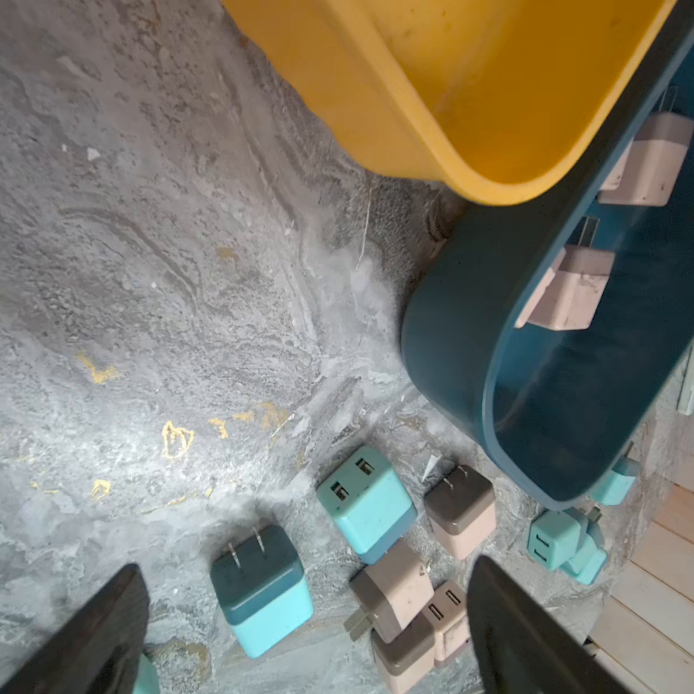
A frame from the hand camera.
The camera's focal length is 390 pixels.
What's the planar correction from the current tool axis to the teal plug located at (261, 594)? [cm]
It's 2.1 centimeters to the left and 8.3 centimeters down in the gripper's frame.
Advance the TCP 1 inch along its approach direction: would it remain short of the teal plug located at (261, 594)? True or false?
True
